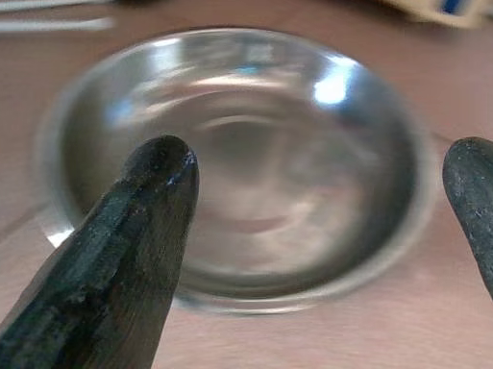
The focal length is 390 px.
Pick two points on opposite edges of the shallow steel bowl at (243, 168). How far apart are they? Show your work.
True size: about 16.2 cm
Opposite edges: (64, 91), (413, 242)
Size in the image = sqrt((413 - 64)^2 + (242 - 91)^2) = 380 px
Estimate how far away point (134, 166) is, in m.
0.08
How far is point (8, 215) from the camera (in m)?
0.16
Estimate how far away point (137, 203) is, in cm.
6.9
